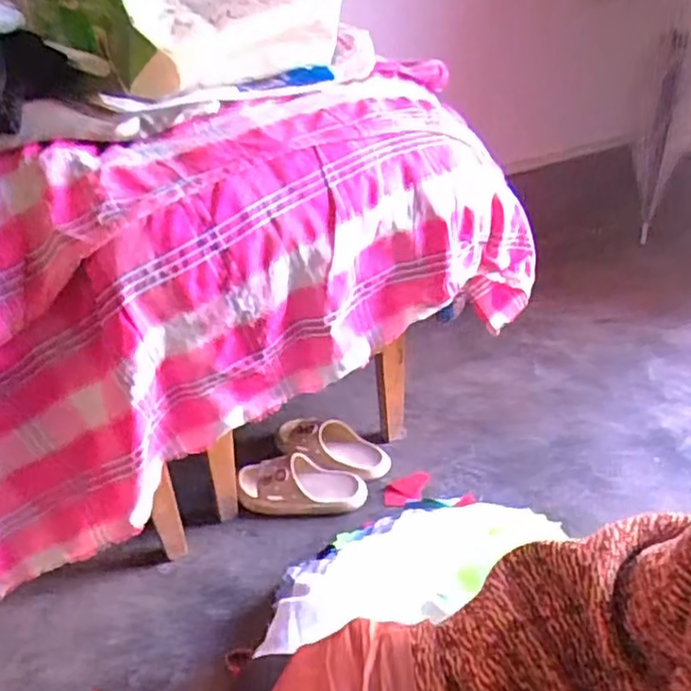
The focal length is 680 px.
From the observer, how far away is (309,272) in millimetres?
833

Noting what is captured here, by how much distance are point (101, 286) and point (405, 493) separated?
650 mm

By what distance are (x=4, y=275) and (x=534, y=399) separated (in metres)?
0.978

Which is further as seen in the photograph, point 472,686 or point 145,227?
point 145,227

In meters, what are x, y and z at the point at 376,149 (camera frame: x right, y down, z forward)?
(0.040, -0.252, 0.877)

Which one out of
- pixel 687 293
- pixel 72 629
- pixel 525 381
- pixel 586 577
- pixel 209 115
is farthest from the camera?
pixel 687 293

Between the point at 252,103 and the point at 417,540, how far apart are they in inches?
24.93

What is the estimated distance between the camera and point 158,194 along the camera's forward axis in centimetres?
77.0

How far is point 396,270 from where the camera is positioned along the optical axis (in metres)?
0.920

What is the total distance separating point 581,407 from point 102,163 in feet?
3.223

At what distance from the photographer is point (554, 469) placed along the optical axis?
1196 millimetres

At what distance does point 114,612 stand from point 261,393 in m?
0.416

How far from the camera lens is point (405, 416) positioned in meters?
1.293

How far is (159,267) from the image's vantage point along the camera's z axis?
2.481ft

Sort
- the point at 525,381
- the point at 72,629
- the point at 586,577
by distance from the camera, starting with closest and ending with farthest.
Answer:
1. the point at 586,577
2. the point at 72,629
3. the point at 525,381

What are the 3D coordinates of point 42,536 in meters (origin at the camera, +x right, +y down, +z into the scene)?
(-0.395, 0.249, 0.886)

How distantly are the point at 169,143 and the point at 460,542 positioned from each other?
0.639m

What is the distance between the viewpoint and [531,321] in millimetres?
1573

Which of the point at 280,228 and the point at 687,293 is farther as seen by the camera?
the point at 687,293

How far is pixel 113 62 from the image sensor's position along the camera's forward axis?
0.879 m

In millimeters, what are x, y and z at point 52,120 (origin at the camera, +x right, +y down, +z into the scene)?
(-344, -264, 799)

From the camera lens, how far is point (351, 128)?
0.888 meters

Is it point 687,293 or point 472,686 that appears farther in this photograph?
point 687,293
